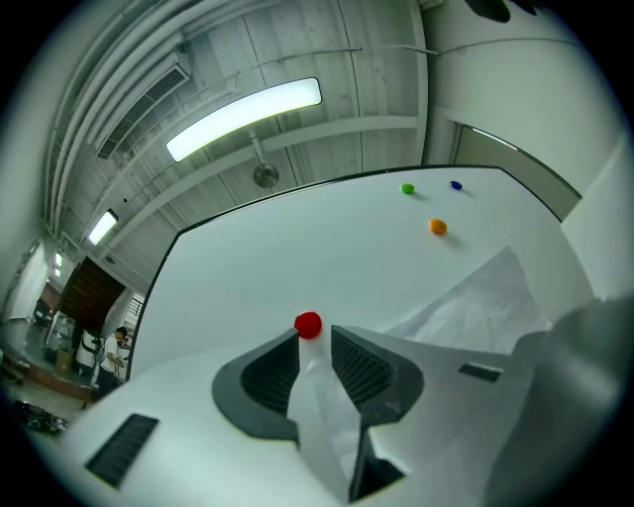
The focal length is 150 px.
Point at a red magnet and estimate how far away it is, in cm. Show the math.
Pixel: (308, 324)
Edge pixels: (307, 311), (307, 339)
Size in the image = 339 - 311 = 28 px
Actual size ~ 2.9 cm
Depth = focal length * actual size / size in the image = 150 * 2.9 / 28 = 15.5 cm
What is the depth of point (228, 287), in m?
0.202
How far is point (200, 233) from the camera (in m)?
0.332
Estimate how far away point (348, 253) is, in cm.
20.0
